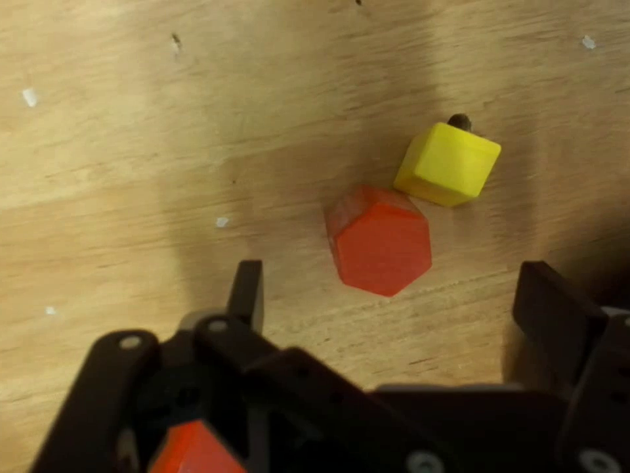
camera range to the table at [84, 263]: 7.8 in.
camera range to pixel [36, 376]: 8.5 in.
camera range to pixel [520, 83]: 7.4 in.
camera range to the yellow block at [450, 165]: 7.0 in.
camera range to the red hexagonal block at [382, 251]: 7.0 in.
camera range to pixel [592, 382]: 3.5 in.
